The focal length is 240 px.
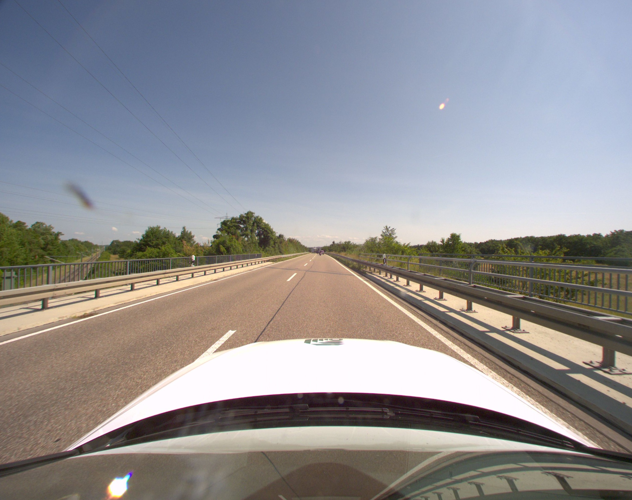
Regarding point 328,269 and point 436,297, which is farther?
point 328,269

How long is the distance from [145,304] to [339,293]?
6.11m

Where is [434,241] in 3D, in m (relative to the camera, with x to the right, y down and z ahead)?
(32.62, -2.01, 67.89)

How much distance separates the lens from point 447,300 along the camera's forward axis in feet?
21.8

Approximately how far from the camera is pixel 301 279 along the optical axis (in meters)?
12.7

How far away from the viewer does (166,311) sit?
609 cm

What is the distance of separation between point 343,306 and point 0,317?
25.7ft

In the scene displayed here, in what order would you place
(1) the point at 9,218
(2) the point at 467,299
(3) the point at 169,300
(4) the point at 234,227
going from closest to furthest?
(2) the point at 467,299
(3) the point at 169,300
(4) the point at 234,227
(1) the point at 9,218

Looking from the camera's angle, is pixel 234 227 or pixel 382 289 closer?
pixel 382 289

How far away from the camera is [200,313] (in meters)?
5.97

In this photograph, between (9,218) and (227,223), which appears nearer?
(227,223)

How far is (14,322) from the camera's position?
498 centimetres

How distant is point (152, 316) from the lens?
5593 millimetres

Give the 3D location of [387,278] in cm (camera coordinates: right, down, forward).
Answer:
(343, 149, 1212)

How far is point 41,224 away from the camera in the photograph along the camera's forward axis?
249ft

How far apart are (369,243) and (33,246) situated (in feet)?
306

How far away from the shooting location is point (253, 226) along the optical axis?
43.8 m

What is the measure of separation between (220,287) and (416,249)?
2509 centimetres

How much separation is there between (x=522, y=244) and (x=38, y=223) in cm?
12338

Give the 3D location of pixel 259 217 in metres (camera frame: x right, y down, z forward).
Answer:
(-11.07, -5.58, 43.22)

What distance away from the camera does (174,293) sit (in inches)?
349

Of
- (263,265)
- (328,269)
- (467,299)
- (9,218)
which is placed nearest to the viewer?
(467,299)

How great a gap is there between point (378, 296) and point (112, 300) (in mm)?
8271
